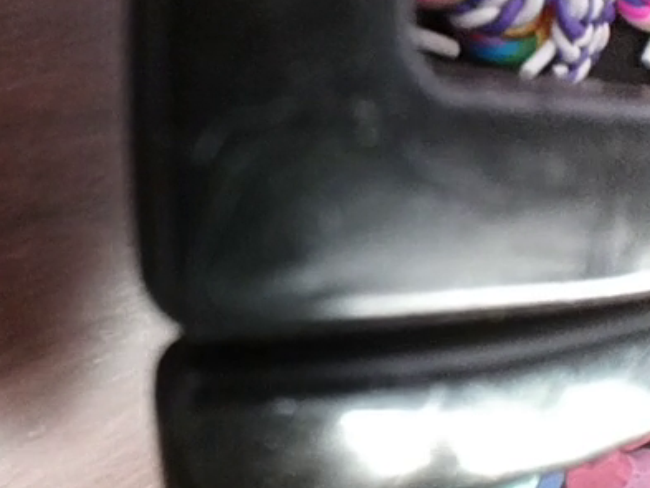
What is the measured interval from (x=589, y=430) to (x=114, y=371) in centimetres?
12.8

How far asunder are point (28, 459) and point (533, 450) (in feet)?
0.419

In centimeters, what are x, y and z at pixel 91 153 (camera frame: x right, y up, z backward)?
(-5.7, 2.2, -12.6)

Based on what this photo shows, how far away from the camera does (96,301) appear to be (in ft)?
0.444

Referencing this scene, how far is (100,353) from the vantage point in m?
0.139

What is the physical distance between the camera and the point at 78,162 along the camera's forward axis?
0.124m

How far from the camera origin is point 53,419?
12.9 centimetres

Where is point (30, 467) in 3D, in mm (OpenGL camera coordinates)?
(-75, -60, -124)

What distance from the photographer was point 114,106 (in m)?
0.129

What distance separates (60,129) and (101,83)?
1.6cm

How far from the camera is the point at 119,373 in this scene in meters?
0.145

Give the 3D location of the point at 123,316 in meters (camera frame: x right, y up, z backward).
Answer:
(-0.054, -0.020, -0.143)

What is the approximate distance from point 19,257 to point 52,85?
4.1 centimetres

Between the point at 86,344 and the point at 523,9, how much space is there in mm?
127

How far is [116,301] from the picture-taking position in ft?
0.462

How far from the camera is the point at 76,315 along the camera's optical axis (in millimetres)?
131

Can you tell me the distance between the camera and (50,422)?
128 mm
